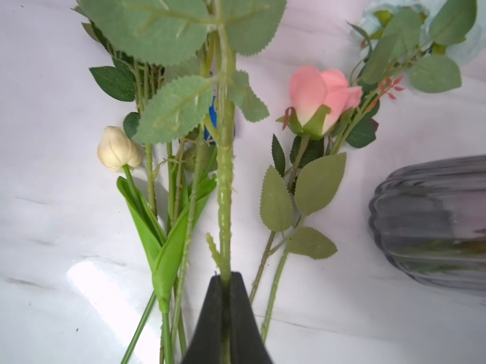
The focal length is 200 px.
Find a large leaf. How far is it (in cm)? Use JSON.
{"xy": [321, 175], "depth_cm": 18.1}
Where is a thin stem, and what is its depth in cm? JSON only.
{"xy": [141, 328], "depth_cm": 18.2}
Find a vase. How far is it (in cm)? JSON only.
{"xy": [444, 221], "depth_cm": 14.1}
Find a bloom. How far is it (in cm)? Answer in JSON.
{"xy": [118, 152], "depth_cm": 18.6}
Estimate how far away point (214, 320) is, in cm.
7.0
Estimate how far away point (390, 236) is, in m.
0.178
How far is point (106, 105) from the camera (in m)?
0.227
